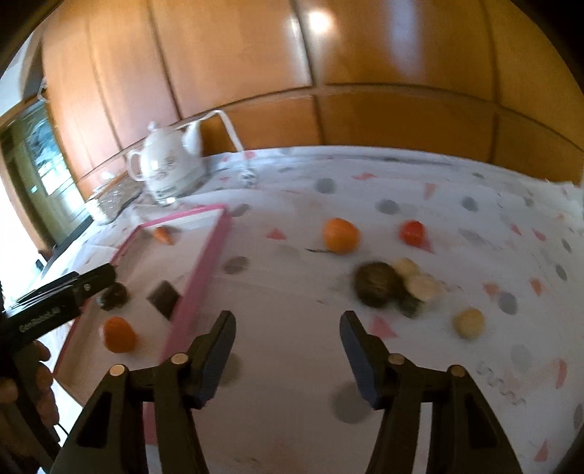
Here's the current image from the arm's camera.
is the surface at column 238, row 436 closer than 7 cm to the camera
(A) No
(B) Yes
(A) No
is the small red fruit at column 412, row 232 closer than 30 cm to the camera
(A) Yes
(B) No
(A) Yes
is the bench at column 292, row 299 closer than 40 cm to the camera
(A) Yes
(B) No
(A) Yes
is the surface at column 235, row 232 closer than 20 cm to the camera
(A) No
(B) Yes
(A) No
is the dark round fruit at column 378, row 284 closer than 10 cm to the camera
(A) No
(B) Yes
(A) No
